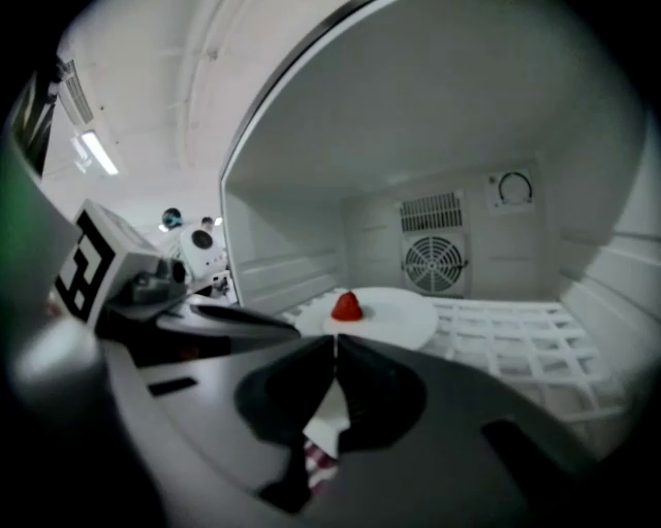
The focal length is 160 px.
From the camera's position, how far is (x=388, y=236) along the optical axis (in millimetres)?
244

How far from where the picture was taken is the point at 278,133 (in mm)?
95

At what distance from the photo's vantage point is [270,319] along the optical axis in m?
0.127

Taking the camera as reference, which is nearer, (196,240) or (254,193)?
(254,193)

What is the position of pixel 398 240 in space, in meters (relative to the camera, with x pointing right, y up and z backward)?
(0.102, 0.032, -0.234)

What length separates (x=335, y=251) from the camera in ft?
0.971

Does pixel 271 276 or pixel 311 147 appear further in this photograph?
pixel 271 276

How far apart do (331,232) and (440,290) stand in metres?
0.206

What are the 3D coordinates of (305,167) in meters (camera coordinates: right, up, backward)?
(-0.031, 0.103, -0.154)

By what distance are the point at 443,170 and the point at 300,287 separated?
267 millimetres

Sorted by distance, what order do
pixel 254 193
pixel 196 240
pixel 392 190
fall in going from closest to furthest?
pixel 254 193 < pixel 392 190 < pixel 196 240

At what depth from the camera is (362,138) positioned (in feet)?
0.374

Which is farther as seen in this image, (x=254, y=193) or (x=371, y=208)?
(x=371, y=208)

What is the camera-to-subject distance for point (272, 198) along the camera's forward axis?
0.668 feet

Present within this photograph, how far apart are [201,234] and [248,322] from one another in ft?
4.626

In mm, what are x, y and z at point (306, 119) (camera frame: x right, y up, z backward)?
(-19, 99, -85)

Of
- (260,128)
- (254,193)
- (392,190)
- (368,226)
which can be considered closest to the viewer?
(260,128)

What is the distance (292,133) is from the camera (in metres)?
0.098

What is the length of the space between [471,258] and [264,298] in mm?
284

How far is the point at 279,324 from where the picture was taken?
12.3cm

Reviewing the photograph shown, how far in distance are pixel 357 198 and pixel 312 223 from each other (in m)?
0.093

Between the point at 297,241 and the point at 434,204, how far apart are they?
0.680 feet

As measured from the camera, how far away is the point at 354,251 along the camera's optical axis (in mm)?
295
